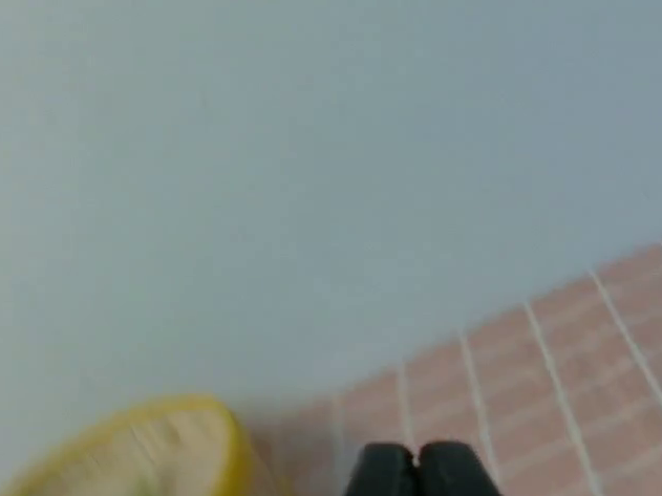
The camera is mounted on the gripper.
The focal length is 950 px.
camera-to-pixel (320,316) distance: 66 cm
distance from camera to pixel (468,310): 65 cm
pixel (234,176) depth from viewpoint: 62 cm
pixel (31,119) depth: 61 cm
pixel (556,61) camera depth: 59 cm
